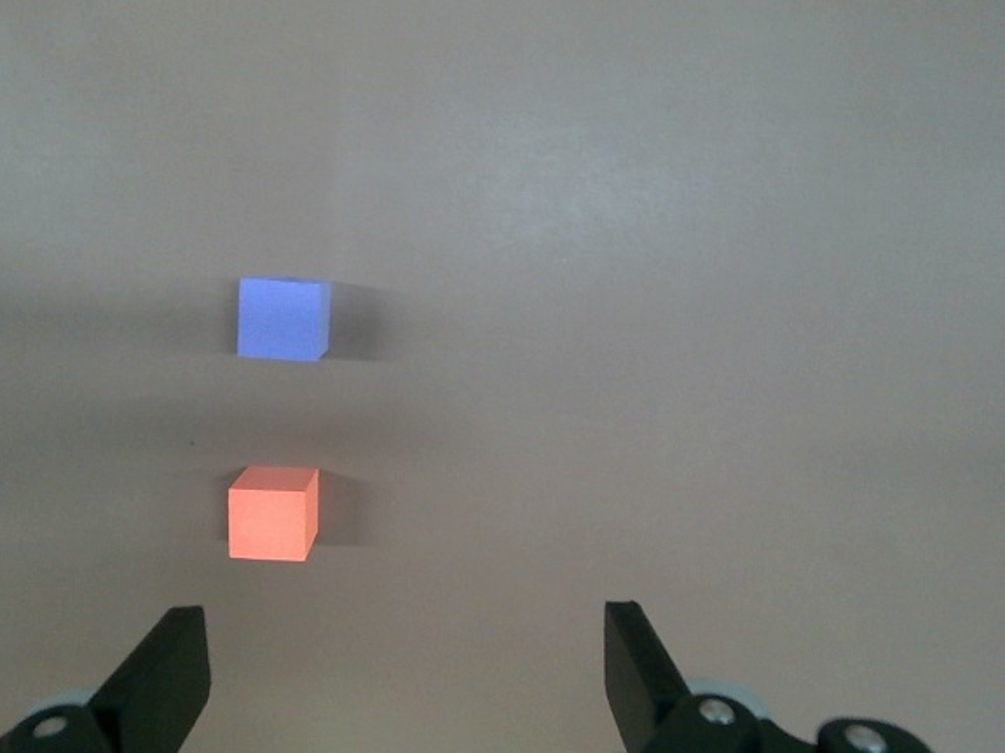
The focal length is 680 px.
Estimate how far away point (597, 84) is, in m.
0.535
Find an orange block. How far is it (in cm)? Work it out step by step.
Position in the image: (274, 499)
Edge pixels: (271, 558), (274, 467)
Size in the image = sqrt((274 - 271)^2 + (558 - 467)^2) = 91 px
Actual size ≈ 7.5 cm
Distance from the camera = focal length * actual size / size in the image = 680 * 7.5 / 91 = 56.0 cm
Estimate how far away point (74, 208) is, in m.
0.551
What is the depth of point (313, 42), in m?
0.527
